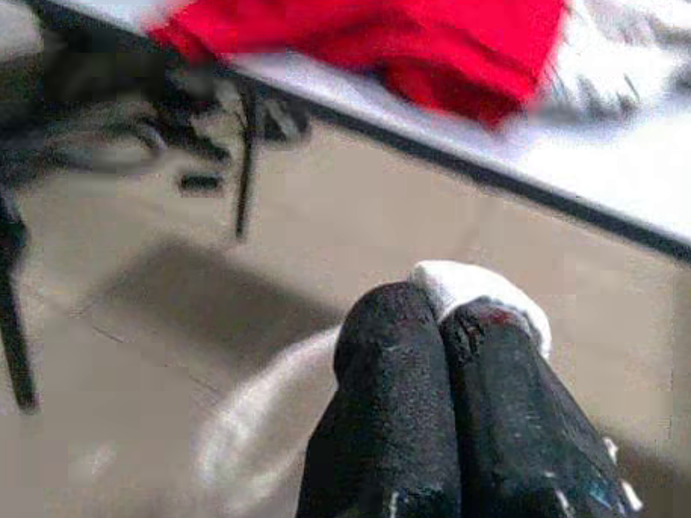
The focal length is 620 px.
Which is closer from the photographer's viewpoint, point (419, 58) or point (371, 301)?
point (371, 301)

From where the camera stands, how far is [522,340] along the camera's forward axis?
76mm

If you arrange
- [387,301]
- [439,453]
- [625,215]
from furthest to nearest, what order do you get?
1. [625,215]
2. [387,301]
3. [439,453]

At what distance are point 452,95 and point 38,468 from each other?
31.58 inches

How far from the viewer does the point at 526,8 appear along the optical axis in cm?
43.0

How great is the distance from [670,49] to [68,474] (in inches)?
35.72

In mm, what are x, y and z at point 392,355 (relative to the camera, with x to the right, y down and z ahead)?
(6, 11, 71)

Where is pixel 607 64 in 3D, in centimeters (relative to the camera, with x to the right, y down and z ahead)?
(19.1, -14.2, 43.7)

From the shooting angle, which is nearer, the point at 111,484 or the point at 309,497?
the point at 309,497

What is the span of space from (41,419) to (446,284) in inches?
39.19

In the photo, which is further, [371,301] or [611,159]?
[611,159]

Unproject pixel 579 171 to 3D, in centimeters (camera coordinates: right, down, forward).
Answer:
(15.0, -5.6, 38.4)

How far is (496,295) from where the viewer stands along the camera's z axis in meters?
0.089

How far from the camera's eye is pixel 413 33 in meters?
0.413

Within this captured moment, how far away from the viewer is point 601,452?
0.207 feet

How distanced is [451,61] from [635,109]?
16.5cm

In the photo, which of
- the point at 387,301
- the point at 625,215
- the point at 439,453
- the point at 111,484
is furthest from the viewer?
the point at 111,484

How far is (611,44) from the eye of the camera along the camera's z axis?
461mm

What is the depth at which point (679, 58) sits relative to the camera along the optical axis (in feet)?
1.704

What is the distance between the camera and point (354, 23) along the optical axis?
0.431 meters

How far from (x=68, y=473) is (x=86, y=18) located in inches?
26.44

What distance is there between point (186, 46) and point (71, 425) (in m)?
0.718

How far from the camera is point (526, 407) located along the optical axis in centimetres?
6.4
